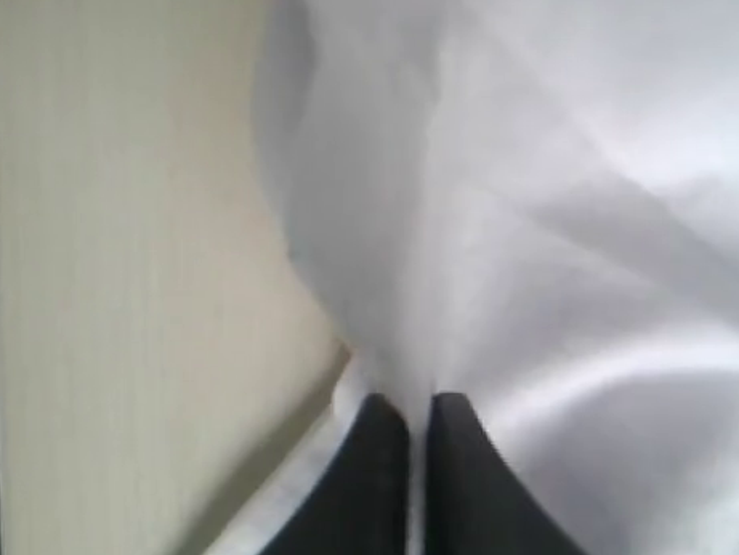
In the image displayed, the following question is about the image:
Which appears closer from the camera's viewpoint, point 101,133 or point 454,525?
point 454,525

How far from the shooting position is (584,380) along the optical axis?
0.145 metres

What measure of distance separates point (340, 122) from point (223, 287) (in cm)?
3.5

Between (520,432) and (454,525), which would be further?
(520,432)

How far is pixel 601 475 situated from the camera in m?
0.149

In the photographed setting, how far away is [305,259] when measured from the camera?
0.463ft

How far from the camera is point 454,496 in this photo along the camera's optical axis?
8.8 centimetres

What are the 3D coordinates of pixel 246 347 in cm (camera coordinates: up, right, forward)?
(-1.2, -2.2, 14.2)

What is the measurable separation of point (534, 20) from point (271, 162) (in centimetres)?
5.2

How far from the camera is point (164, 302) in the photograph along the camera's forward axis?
13.9 cm

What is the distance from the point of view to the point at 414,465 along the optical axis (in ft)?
0.335

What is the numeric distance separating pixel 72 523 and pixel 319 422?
0.153 ft

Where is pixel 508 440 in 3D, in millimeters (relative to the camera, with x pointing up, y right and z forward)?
(-30, 26, 146)

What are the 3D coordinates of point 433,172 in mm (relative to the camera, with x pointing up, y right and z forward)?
(19, 11, 138)

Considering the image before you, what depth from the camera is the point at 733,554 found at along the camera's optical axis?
0.153m

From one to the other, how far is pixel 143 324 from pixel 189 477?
29 millimetres

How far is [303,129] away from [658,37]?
0.214ft

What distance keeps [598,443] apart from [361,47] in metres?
0.084

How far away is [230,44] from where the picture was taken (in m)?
0.132

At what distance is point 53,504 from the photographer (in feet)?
0.478
